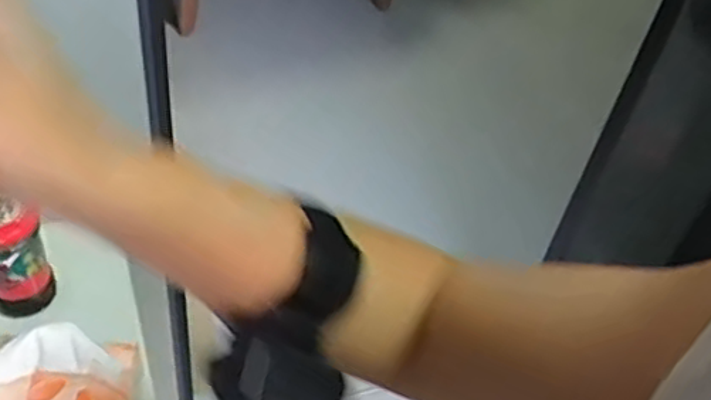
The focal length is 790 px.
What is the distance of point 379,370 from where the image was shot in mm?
385

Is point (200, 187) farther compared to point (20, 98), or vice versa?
point (200, 187)

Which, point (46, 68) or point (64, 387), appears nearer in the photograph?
point (46, 68)

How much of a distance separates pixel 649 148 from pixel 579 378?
147.3 centimetres

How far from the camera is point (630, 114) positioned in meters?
1.583

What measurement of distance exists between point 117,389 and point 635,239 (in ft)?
5.211

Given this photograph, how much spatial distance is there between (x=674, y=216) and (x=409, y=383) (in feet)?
5.461

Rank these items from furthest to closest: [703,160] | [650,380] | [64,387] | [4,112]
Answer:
1. [703,160]
2. [64,387]
3. [650,380]
4. [4,112]

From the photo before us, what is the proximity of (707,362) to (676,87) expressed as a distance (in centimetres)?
138.8

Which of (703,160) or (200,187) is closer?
(200,187)

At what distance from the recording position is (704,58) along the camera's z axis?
4.846ft

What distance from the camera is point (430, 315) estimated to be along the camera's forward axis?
377 mm

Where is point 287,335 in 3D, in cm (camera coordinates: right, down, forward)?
(-2.9, 5.8, 33.3)

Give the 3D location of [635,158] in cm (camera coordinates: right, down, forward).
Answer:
(59.6, -8.8, 172.6)

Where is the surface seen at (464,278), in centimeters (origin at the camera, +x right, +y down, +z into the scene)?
(5.1, 3.7, 37.3)

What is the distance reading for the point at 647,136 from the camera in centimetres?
166.4

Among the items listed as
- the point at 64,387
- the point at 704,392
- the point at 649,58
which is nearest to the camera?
the point at 704,392

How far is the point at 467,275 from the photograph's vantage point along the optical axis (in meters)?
0.374

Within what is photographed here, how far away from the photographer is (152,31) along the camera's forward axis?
0.690 meters

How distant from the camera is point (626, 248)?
198.4 centimetres

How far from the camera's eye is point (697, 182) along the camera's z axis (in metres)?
1.802

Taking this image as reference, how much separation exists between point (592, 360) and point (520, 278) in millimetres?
48

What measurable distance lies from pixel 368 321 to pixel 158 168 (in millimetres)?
132
